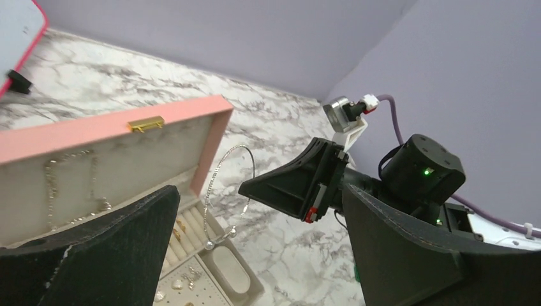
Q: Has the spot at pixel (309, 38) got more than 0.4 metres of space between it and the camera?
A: Yep.
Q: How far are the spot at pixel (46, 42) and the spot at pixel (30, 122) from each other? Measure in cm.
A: About 20.6 centimetres.
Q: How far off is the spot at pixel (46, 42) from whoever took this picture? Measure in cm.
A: About 52.9 centimetres.
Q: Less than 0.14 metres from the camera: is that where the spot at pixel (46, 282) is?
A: Yep.
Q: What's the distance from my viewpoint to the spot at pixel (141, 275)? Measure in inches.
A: About 4.2 inches.
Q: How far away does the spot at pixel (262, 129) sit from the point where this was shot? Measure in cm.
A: About 76.0 centimetres.
